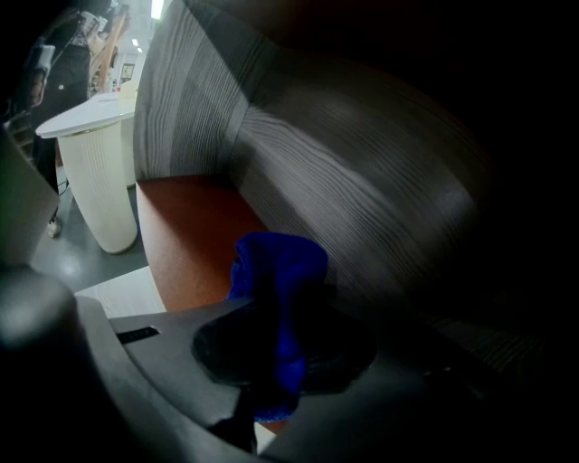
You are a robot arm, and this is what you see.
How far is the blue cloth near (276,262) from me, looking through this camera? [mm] 112 millimeters
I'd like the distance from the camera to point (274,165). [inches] 5.6 inches
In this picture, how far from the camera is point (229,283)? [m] 0.111 meters
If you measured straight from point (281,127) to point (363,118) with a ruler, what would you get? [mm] 80 millimeters
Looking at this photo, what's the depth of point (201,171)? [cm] 17.8 centimeters
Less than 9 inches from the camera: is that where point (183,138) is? yep
